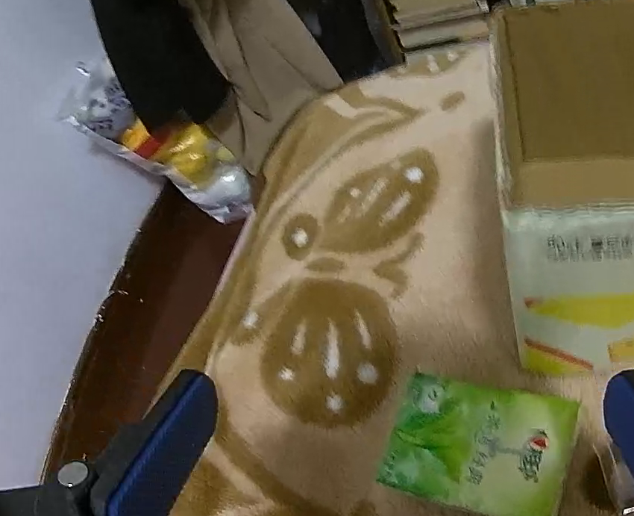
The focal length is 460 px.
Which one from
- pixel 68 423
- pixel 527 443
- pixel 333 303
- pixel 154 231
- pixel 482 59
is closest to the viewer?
pixel 527 443

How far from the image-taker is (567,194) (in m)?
0.235

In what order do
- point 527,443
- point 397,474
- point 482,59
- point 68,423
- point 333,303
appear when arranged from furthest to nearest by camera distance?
point 68,423
point 482,59
point 333,303
point 397,474
point 527,443

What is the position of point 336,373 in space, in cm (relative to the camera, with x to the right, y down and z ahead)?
(0.9, 6.5, 25.6)

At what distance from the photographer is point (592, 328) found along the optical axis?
14.6 cm

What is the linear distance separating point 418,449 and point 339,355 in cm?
9.6

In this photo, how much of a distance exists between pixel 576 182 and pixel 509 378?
12.6 centimetres

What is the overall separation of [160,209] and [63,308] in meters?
0.366

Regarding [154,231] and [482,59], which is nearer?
[482,59]

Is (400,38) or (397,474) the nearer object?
(397,474)

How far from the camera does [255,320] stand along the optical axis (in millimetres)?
296

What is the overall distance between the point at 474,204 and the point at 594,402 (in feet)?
0.475

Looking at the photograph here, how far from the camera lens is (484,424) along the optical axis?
0.163 metres

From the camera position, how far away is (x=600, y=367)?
0.170 metres

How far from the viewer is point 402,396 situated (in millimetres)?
228

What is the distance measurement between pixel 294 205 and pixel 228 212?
76.3cm

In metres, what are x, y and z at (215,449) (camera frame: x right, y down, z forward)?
(-0.065, 0.114, 0.258)

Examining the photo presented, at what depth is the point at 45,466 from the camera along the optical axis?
0.792m

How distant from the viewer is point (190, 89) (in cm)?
82.7

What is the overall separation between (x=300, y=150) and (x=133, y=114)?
23.47 inches

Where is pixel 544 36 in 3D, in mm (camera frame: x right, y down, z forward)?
(111, -114, 194)

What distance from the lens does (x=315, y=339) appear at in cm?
27.5

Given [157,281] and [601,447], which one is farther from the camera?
[157,281]
